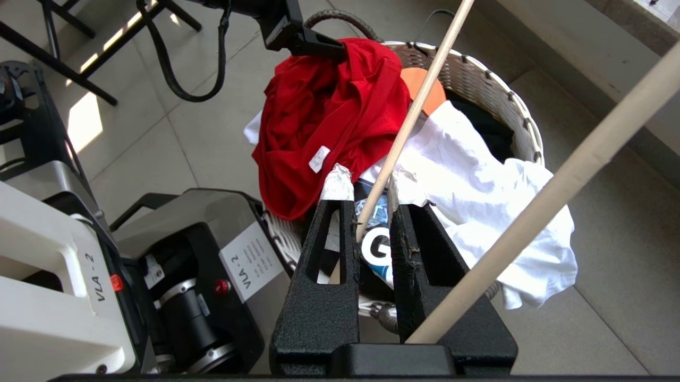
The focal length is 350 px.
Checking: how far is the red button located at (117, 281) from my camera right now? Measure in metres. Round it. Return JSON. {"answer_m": 0.46}
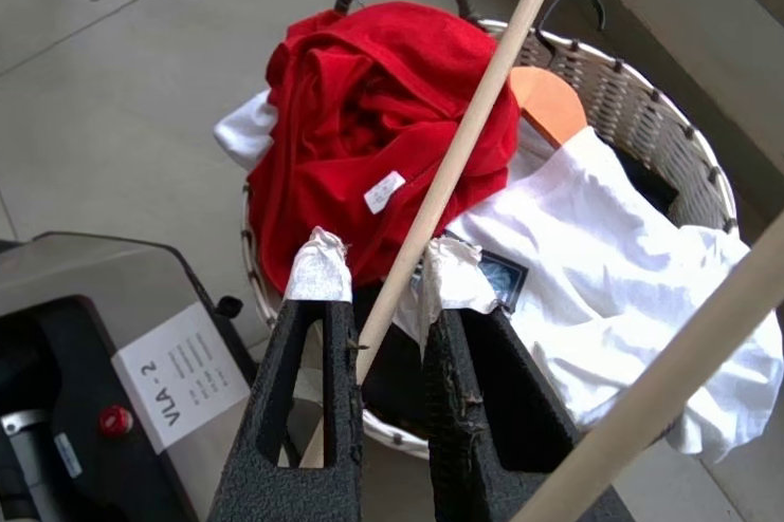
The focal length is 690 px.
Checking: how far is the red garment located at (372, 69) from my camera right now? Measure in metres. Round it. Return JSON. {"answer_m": 0.48}
